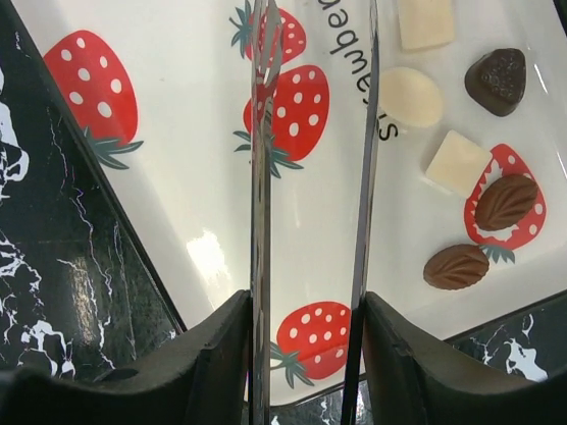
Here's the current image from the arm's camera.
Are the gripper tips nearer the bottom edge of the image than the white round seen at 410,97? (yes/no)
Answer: yes
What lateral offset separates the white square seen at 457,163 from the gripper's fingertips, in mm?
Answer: right 80 mm
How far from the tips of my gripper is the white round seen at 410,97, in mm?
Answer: 138 mm
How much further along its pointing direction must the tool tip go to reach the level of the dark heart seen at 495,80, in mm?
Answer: 120 mm
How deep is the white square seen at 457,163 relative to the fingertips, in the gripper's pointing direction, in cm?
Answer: 9.0 cm
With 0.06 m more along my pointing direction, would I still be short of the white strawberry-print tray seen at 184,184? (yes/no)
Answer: yes
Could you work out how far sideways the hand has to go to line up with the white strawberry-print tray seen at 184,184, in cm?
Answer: left 7.3 cm
